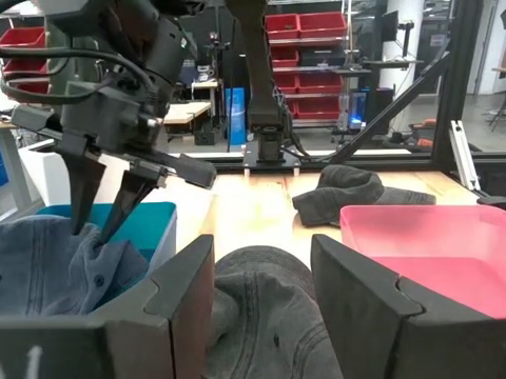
1. How much does the wrist need to advance for the fingertips to be even with the blue bin at (x=150, y=225)?
32.1 centimetres
2. The blue bin at (x=150, y=225), left or right of the fingertips, and how much?
12.4 centimetres to the left
